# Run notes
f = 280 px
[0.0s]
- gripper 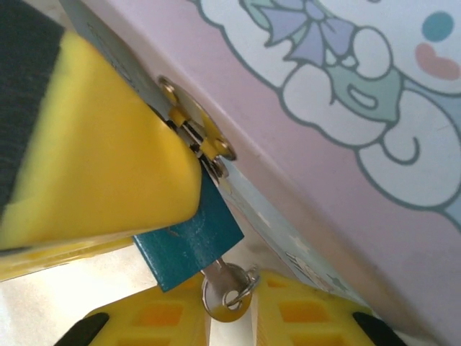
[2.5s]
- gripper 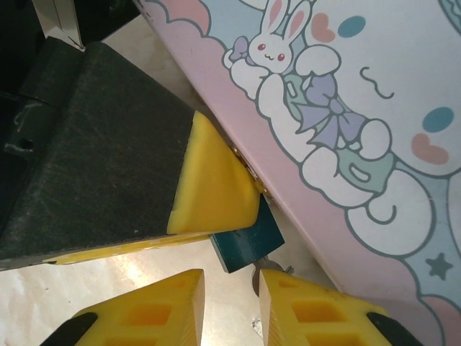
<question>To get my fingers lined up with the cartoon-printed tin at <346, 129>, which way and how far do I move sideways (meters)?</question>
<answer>Close to 0.028 metres right.</answer>
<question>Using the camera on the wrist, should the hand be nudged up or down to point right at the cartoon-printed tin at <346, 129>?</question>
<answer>Up, toward the cartoon-printed tin at <346, 129>.</answer>
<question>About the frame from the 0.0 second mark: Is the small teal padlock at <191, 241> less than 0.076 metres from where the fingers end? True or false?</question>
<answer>True.</answer>
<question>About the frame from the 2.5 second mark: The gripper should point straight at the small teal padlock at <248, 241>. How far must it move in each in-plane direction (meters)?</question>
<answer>It needs 0.006 metres right and 0.007 metres up.</answer>
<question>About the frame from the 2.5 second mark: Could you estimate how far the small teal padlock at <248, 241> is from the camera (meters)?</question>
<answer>Approximately 0.102 metres.</answer>
